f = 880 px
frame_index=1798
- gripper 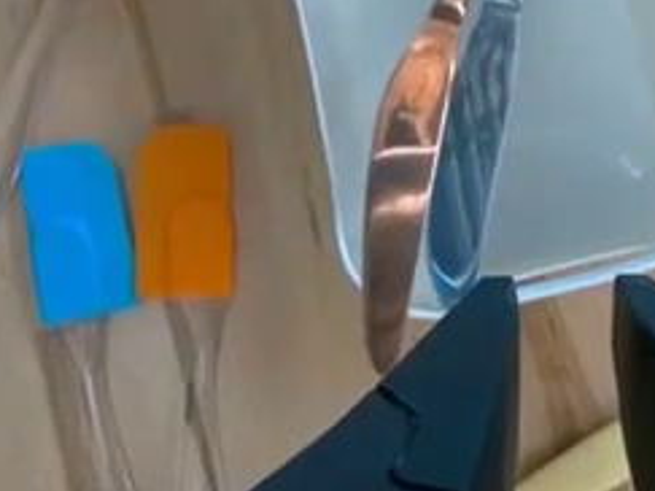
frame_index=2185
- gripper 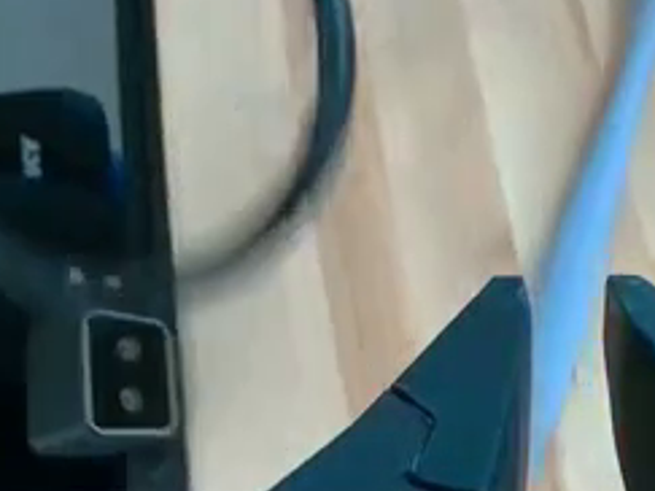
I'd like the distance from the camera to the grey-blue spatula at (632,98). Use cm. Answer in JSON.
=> {"estimate_cm": 30.3}
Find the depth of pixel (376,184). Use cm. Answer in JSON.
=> {"estimate_cm": 34.5}
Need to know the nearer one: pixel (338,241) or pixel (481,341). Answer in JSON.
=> {"estimate": "pixel (481,341)"}
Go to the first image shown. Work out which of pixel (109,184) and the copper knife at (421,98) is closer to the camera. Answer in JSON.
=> {"estimate": "copper knife at (421,98)"}
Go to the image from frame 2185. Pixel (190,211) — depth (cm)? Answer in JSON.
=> {"estimate_cm": 38.0}
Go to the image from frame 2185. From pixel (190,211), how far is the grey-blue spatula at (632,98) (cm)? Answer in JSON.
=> {"estimate_cm": 18.5}
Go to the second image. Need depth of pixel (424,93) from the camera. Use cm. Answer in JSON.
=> {"estimate_cm": 34.4}
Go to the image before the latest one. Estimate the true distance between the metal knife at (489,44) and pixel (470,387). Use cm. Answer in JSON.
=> {"estimate_cm": 21.3}
